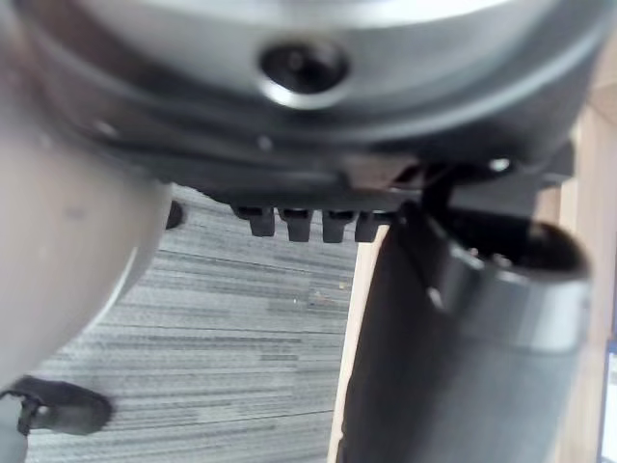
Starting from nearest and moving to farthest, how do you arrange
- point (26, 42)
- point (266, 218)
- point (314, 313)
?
point (26, 42), point (266, 218), point (314, 313)

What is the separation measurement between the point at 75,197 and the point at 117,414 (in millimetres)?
625

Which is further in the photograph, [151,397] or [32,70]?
[151,397]

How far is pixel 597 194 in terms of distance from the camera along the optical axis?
0.346 metres

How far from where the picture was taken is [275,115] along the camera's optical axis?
4.7 centimetres

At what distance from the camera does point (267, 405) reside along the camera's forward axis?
0.649m

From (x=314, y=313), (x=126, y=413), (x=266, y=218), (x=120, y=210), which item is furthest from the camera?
(x=314, y=313)

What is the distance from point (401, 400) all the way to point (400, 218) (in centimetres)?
3.9

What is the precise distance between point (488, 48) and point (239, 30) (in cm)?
3.4

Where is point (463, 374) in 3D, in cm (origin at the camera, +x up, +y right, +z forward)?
(-2.3, 2.6, 5.3)

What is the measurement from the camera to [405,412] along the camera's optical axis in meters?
0.060

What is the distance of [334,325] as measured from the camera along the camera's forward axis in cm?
72.4

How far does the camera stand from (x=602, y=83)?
34.3cm

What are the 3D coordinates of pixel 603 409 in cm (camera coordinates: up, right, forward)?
(-21.9, 38.4, 38.1)

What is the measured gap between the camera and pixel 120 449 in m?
0.515

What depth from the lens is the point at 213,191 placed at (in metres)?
0.075

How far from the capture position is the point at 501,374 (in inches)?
1.99

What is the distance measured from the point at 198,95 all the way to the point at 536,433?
7.9 centimetres

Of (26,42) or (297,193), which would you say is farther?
(297,193)

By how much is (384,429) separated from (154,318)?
1.874 ft

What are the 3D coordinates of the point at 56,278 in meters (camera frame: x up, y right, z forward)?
(-0.007, -0.059, 0.064)

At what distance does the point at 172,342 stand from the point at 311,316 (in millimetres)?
298

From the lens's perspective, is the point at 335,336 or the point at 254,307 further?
the point at 335,336
